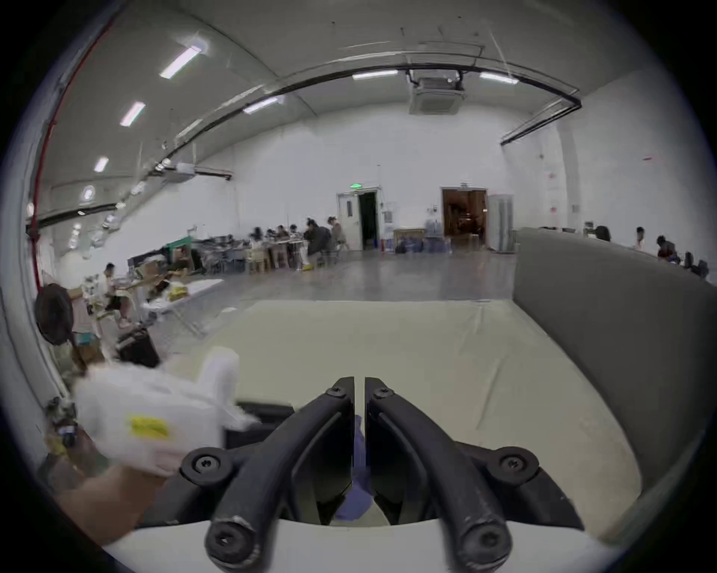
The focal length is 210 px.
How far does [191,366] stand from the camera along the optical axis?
0.806m

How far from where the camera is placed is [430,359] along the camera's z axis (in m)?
0.795

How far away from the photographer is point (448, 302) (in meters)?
1.313

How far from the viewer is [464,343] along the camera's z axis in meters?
0.863

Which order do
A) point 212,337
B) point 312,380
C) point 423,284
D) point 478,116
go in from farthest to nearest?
point 478,116, point 423,284, point 212,337, point 312,380

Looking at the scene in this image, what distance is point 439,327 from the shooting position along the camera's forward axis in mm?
1034

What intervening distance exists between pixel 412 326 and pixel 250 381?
820 millimetres

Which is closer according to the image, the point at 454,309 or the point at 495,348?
the point at 495,348

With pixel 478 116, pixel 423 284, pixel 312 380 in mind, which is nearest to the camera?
pixel 312 380

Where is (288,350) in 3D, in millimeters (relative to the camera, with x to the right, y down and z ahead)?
(-339, 306, 964)

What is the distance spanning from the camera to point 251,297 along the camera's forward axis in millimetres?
3452

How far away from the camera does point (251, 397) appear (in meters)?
0.652

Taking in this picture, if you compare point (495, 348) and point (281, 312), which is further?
point (281, 312)

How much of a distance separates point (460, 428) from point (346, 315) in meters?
0.924

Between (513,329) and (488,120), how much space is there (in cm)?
791.4

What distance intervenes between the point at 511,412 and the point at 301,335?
1003 millimetres

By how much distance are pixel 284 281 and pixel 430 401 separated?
13.911 ft

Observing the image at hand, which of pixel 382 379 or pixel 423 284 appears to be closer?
pixel 382 379

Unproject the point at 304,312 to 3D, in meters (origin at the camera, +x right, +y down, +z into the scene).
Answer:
(-0.360, 0.172, 1.391)

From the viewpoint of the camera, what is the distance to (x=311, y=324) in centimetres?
120.7

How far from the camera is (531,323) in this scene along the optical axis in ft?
2.897

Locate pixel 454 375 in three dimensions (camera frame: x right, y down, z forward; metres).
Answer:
(0.353, 0.325, 0.688)

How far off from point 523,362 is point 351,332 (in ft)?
2.706
